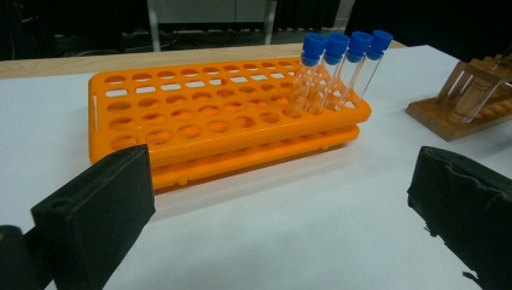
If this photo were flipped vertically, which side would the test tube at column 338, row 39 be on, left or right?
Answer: Right.
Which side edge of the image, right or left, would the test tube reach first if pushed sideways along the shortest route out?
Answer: Right.
